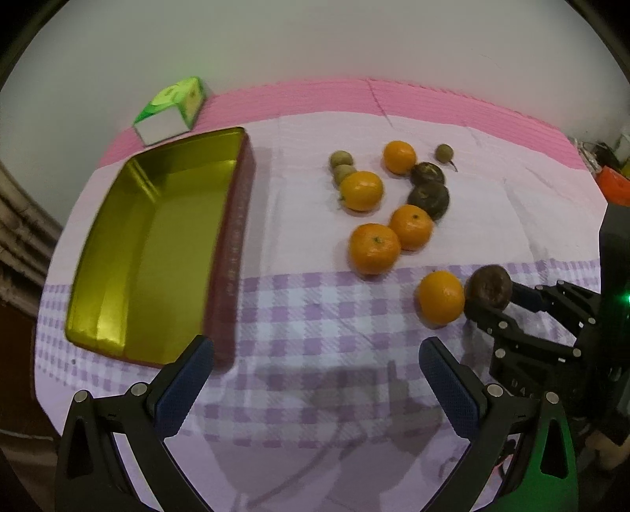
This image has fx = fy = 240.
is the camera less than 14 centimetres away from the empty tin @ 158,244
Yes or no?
no
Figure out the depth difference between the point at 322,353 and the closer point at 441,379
My estimate is 8.9 centimetres.
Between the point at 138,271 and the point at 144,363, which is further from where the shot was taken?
The point at 138,271 is more distant.
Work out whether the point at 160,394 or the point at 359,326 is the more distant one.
The point at 359,326 is deeper.
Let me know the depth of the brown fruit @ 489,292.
Maybe 14.7 centimetres.
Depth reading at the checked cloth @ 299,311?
It's 18.3 centimetres away.
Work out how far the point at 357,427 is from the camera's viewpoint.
14.4 centimetres or so.
